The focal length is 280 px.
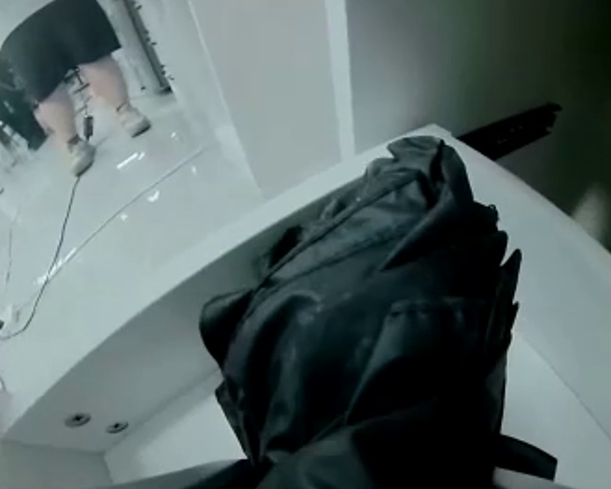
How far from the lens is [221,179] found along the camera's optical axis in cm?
93.5

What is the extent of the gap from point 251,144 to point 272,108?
10.1 cm

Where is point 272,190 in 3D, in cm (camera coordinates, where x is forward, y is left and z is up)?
(85.8, 9.8, 15.9)

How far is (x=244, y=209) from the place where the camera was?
0.819 meters

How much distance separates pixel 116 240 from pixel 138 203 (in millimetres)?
162

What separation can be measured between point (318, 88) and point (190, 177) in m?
0.514

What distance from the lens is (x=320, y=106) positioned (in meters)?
0.784

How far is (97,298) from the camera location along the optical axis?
0.725m

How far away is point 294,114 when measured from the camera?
760mm

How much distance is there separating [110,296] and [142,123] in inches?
41.10

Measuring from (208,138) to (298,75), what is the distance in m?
0.574

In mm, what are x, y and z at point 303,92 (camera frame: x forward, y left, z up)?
(735, 12, 397)

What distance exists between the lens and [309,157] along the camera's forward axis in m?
0.867

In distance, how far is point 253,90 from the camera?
67.1 centimetres

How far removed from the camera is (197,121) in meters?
1.288

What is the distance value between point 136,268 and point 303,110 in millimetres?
619

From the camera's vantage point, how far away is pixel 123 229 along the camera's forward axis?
2.909 feet

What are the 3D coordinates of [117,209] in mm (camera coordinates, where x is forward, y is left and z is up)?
(976, 675, 157)
